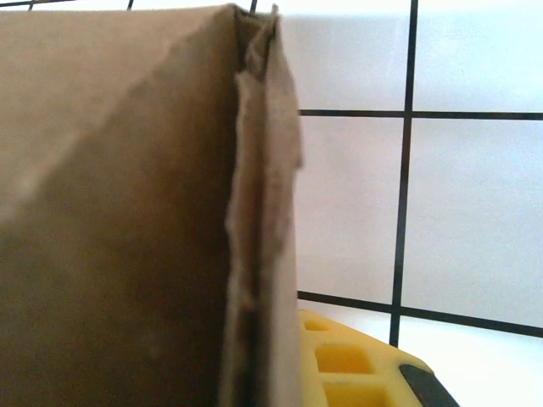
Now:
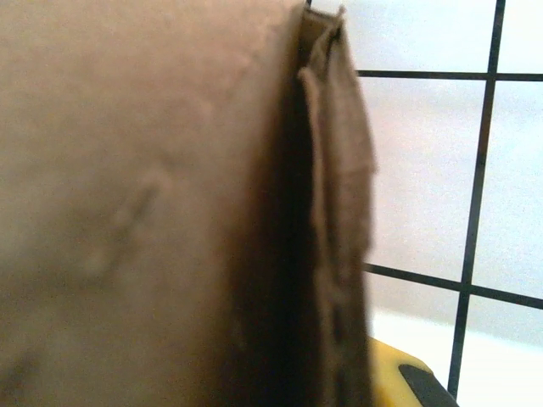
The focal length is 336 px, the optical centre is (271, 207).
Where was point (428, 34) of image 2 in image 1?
[352, 76]
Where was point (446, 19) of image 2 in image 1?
[367, 62]
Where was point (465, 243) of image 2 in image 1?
[394, 268]
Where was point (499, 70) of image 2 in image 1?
[413, 109]
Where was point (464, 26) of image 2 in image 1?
[383, 69]
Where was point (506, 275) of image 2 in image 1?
[430, 295]
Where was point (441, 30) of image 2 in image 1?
[364, 73]
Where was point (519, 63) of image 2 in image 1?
[430, 102]
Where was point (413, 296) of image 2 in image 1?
[351, 321]
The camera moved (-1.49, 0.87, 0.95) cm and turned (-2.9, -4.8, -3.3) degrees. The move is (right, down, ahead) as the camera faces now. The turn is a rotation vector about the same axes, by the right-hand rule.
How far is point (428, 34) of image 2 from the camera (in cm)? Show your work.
Same point in image 1: (352, 76)
Lens distortion: small
Corrected for the turn = (352, 76) rotated by (2.9, 4.8, 3.3) degrees = (393, 58)
Parallax in x = 393 - 428 = -35 px
Pixels from centre = 393 - 271 = 122 px
Depth = (focal length * move right - pixels from centre * move ahead) / parallax = (336 * (-1.49) - 122 * 0.95) / (-35) = (-500.64 - 115.9) / (-35) = -616.54 / (-35) = 17.6 cm
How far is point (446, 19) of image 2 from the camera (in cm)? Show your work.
Same point in image 1: (367, 62)
Lens distortion: small
Corrected for the turn = (367, 62) rotated by (2.9, 4.8, 3.3) degrees = (410, 44)
Parallax in x = 410 - 446 = -36 px
Pixels from centre = 410 - 271 = 139 px
Depth = (focal length * move right - pixels from centre * move ahead) / parallax = (336 * (-1.49) - 139 * 0.95) / (-36) = (-500.64 - 132.05) / (-36) = -632.69 / (-36) = 17.6 cm
